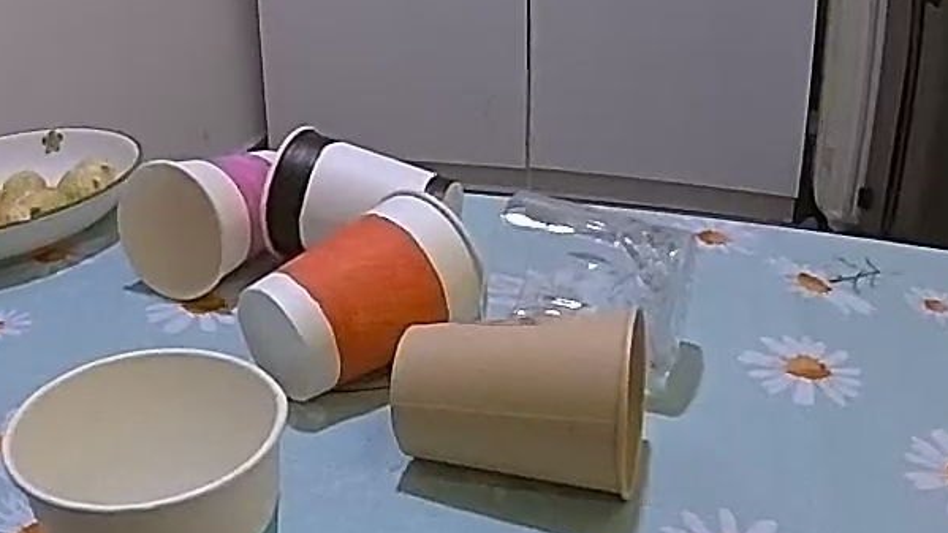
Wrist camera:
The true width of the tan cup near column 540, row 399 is 2.1 inches.
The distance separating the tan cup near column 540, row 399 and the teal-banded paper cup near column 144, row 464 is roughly 5.3 inches.
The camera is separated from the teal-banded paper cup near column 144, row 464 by 11.1 inches.
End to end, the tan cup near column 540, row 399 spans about 3.6 inches.
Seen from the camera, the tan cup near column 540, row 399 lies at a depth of 13.0 inches.
